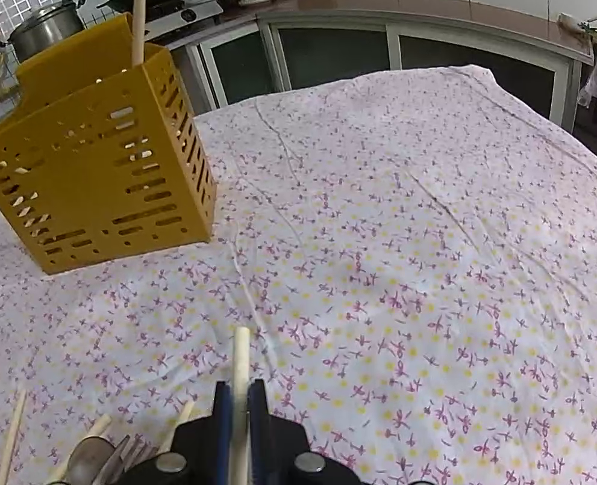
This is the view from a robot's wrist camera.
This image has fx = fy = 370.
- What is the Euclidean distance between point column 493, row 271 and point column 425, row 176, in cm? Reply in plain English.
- In the real scene, point column 493, row 271 and point column 425, row 176 are separated by 9.8 cm, point to point.
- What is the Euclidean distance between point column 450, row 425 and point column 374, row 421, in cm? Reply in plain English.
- In the real scene, point column 450, row 425 and point column 374, row 421 are separated by 3.5 cm, point to point.
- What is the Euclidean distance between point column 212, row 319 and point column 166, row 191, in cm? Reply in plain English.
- In the real scene, point column 212, row 319 and point column 166, row 191 are separated by 9.0 cm, point to point.
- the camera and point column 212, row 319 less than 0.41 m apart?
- Yes
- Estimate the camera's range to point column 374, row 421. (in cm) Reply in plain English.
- The range from the camera to point column 374, row 421 is 14.7 cm.
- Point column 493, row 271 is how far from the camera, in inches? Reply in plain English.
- The z-distance from the camera to point column 493, row 271 is 7.7 in.
